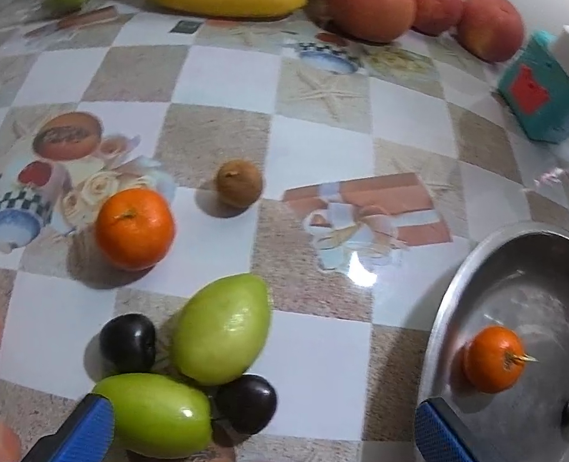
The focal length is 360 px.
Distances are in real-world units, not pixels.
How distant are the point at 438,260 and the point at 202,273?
136 millimetres

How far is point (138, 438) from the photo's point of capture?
11.7 centimetres

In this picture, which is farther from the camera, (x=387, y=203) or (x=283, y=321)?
(x=387, y=203)

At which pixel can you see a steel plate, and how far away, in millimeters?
(549, 254), 197 millimeters

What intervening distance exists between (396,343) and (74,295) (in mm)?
172

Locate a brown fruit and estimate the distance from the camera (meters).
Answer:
[237, 183], 0.178 meters

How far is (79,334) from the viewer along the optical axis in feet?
0.51

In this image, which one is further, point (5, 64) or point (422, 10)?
point (422, 10)

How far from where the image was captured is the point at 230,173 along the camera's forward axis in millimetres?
178

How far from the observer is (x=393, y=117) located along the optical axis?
0.24m

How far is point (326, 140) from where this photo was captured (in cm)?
22.3

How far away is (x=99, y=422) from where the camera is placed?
0.08 metres

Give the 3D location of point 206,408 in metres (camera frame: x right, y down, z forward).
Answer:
(-0.031, 0.071, 0.130)

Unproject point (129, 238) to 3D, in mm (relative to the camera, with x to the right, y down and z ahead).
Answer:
(-68, 2, 149)

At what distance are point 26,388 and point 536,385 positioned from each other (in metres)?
0.31

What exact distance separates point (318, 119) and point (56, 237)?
0.17 meters

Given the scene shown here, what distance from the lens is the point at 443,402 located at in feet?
0.31

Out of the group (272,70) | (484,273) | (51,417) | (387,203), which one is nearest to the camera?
(51,417)

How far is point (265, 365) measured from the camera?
0.540 feet
